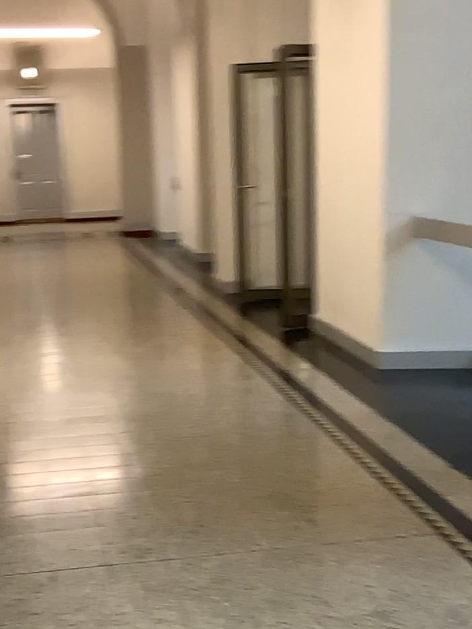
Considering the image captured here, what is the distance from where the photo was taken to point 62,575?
3.63 m

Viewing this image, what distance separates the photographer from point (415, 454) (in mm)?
4944

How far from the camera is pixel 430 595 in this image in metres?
3.42

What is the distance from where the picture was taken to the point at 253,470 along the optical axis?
4.78m

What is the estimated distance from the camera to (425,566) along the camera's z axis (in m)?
3.66
